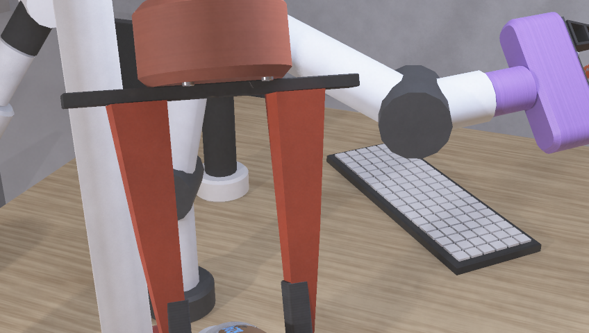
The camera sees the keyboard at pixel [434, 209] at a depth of 1.190 metres.
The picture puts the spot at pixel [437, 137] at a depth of 0.744 metres.
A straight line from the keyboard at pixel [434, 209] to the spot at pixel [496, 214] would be 0.085 metres long.
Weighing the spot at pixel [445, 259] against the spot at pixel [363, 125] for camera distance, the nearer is the spot at pixel [445, 259].
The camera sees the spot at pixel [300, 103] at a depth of 0.378 metres.
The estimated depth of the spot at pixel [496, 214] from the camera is 1.182 metres.
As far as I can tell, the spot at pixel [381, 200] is 1.219 metres from the camera.
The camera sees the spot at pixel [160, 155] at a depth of 0.358 metres.
